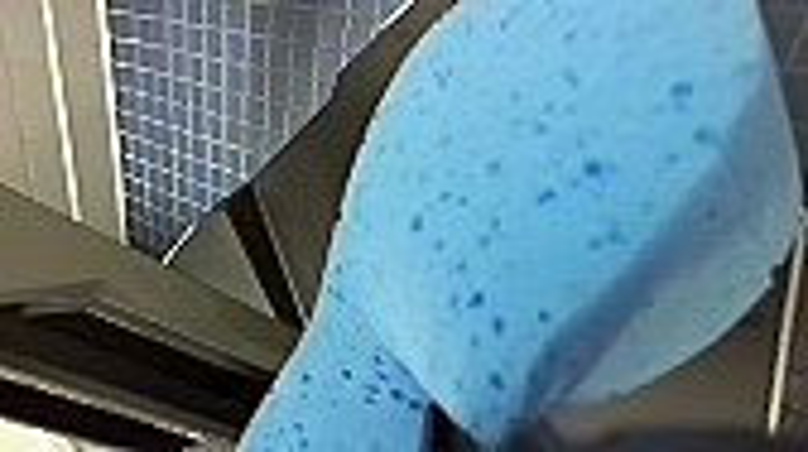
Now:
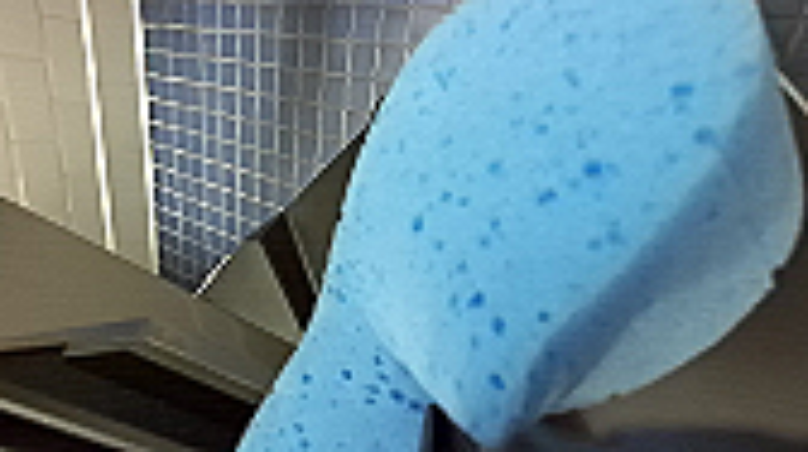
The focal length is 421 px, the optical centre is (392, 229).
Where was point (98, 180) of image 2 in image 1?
[61, 148]
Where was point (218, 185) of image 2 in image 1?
[188, 154]
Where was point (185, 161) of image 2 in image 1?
[150, 127]
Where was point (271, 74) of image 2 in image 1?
[241, 41]
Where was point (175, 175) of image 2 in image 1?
[141, 141]
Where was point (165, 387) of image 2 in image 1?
[126, 346]
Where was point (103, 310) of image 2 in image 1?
[60, 272]
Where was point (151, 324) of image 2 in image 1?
[109, 286]
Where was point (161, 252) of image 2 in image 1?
[131, 223]
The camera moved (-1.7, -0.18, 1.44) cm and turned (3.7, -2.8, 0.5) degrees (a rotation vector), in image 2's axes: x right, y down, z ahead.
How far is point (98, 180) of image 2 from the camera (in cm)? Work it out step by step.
Match in image 1: (61, 148)
Lens distortion: small
With the camera's turn undone = (61, 148) rotated by (-3.7, 2.8, -0.5) degrees = (96, 181)
Disparity in x = 96 - 98 = -2 px, too small to triangulate
Estimated depth: about 96.9 cm
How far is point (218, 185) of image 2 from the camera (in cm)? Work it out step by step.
Match in image 1: (188, 154)
Lens distortion: small
With the camera's turn undone = (188, 154) rotated by (-3.7, 2.8, -0.5) degrees = (214, 185)
Disparity in x = 214 - 218 = -4 px, too small to triangulate
Estimated depth: about 90.6 cm
